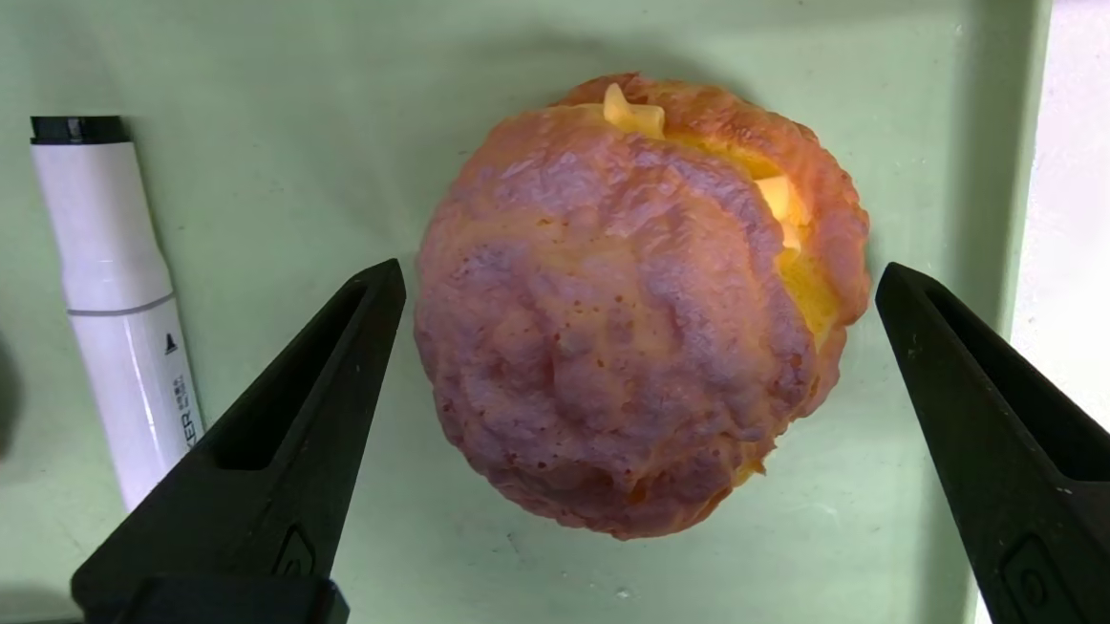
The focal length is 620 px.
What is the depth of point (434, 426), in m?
0.143
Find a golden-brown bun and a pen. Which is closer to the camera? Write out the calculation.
Golden-brown bun: pixel (628, 326), depth ≈ 7.3 cm
Pen: pixel (122, 296), depth ≈ 12.1 cm
Compare the depths: 7.3 < 12.1
Closer to the camera: golden-brown bun
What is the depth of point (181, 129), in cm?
12.2
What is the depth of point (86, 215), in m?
0.115
